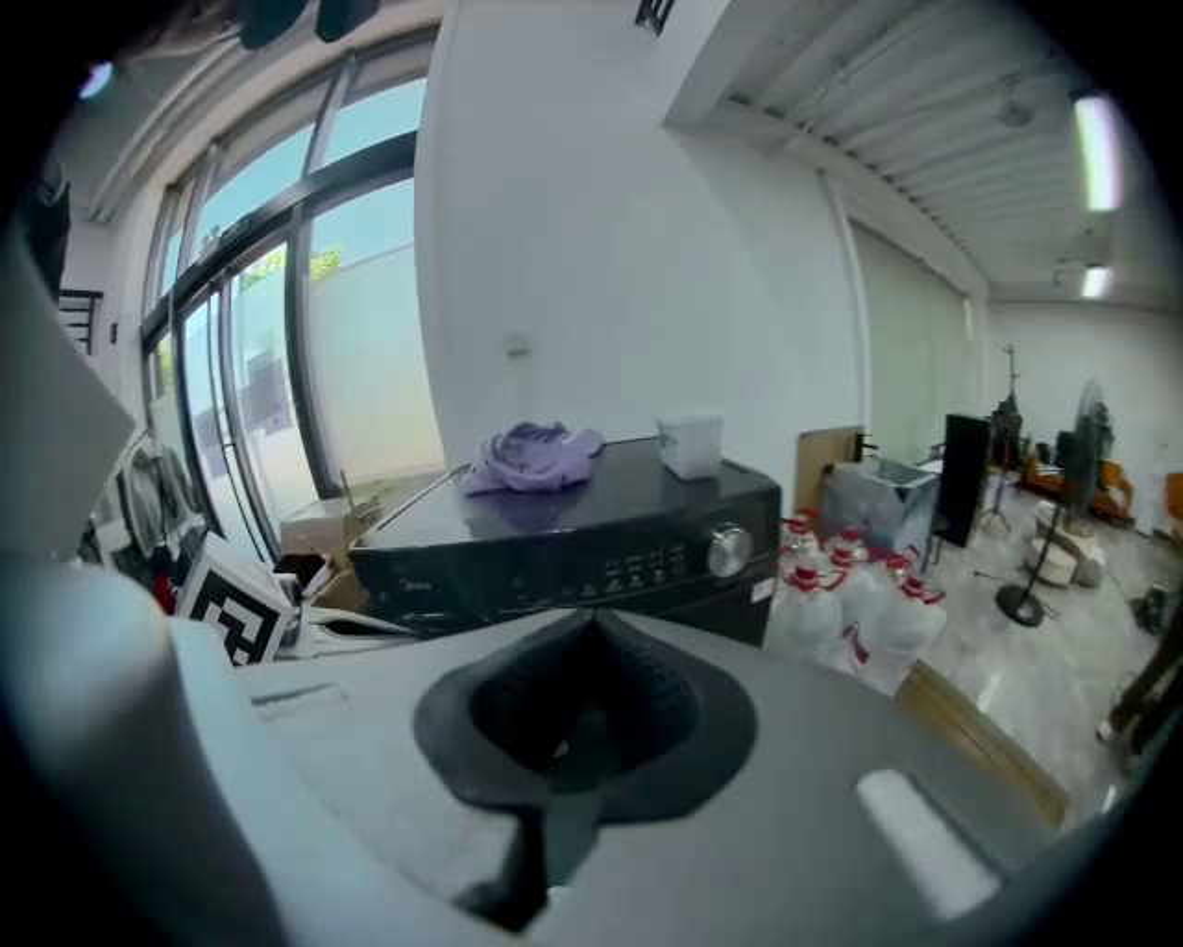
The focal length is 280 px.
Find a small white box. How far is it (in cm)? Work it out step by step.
Position in the image: (692, 435)
Edges: (689, 413), (689, 478)
Apparent span = 478 - 413 = 65 px
Actual span ~ 8.8 cm
Depth = focal length * actual span / apparent span = 280 * 8.8 / 65 = 37.9 cm
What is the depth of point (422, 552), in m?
0.29
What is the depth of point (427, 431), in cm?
129.4
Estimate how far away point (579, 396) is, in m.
1.08
